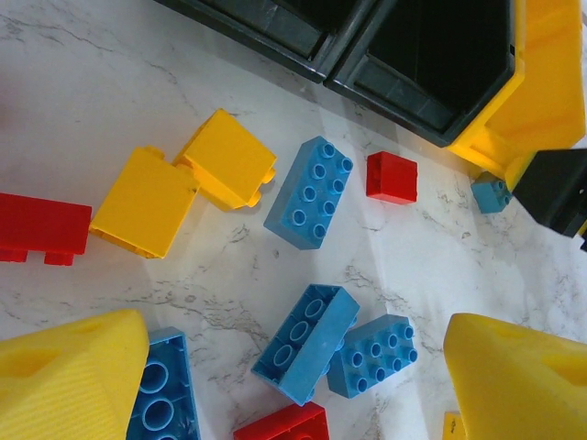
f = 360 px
**Question:** The yellow lego at pixel column 231, row 164 is fixed in place; which horizontal direction should the blue lego at pixel column 378, row 348 be shifted to reach it?
A. right
B. left
**Answer:** B. left

**Question:** Would a straight approach by the gripper miss the blue brick at pixel column 306, row 202 by more than 0.05 metres?
A. Yes
B. No
**Answer:** B. No

**Question:** Which vertical direction, in this photo, should the gripper move to close the distance between itself and the blue lego at pixel column 378, row 348?
A. down
B. up
**Answer:** A. down

